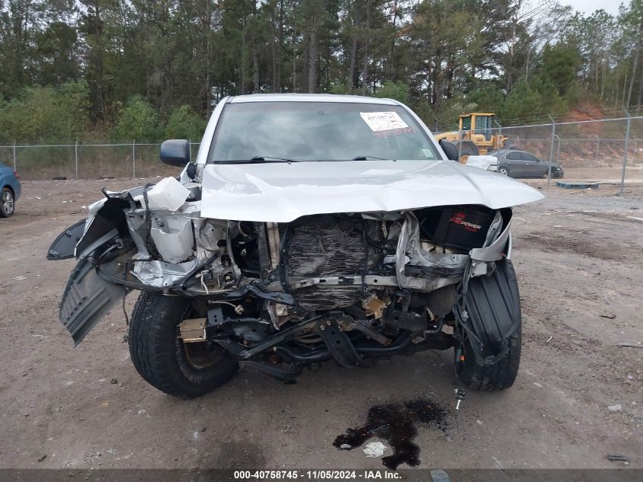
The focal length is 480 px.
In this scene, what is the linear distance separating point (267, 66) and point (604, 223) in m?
35.3

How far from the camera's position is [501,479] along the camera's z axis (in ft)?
7.79

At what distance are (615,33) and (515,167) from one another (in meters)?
39.4

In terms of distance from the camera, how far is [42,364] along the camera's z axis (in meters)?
3.74

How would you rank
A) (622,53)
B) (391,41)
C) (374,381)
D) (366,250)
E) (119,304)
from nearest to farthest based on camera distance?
(366,250), (374,381), (119,304), (391,41), (622,53)

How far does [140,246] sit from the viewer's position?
8.60 ft

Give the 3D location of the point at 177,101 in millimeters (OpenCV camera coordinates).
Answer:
(-11356, -10965, 37617)

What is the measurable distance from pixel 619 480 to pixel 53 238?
8.73 metres

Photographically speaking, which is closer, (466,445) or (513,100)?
(466,445)

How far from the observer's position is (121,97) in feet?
123

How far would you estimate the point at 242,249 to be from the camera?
271cm

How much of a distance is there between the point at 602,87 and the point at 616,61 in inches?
111

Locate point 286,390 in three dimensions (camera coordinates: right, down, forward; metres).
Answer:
(-0.24, 1.03, 3.30)

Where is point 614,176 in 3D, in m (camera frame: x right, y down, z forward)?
(14.65, -3.24, 23.93)

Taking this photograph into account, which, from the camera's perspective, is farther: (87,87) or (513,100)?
(513,100)

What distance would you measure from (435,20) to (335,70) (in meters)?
9.41

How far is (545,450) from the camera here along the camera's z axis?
8.54 ft

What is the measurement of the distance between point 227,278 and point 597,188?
58.0ft

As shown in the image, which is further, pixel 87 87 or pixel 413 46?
pixel 413 46

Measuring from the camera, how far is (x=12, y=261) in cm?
684

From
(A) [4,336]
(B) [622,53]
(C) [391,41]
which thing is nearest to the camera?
(A) [4,336]

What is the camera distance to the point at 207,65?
36713 millimetres

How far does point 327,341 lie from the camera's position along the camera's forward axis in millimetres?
2719
